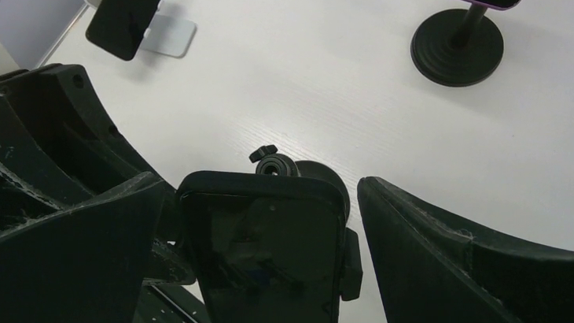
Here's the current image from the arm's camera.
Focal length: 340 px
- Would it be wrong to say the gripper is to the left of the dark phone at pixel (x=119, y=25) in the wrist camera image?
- yes
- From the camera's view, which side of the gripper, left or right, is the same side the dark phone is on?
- left
